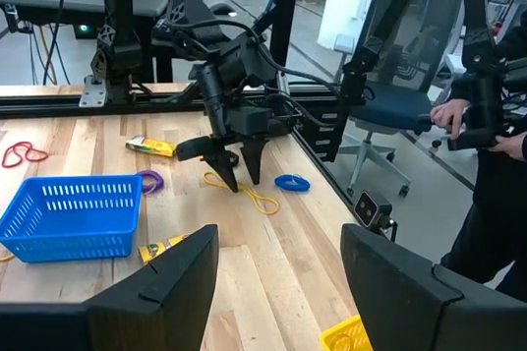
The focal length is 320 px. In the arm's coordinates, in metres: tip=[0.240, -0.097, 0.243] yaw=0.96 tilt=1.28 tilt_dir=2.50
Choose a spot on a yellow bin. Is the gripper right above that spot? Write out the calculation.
Yellow bin: at (343, 338)
Going straight down, the gripper lands: below the image
Offset right in the image ≈ 0.096 m
Offset up in the image ≈ 0.076 m
Image right, in the arm's axes = (cos(yaw), sin(yaw)) = (cos(0.96), sin(0.96)) = (0.574, 0.819)
Image up, in the arm's axes = (-sin(yaw), cos(yaw)) = (-0.819, 0.574)
Move = offset right × image right + offset up × image up = 0.096 × (0.574, 0.819) + 0.076 × (-0.819, 0.574) = (-0.007, 0.122) m
Goal = tip + move = (0.240, -0.097) + (-0.007, 0.122) = (0.233, 0.025) m
Distance to move = √((-0.007)² + 0.122²) = 0.122 m
Lined up (within 0.02 m)? 0.122 ≥ 0.02, so no
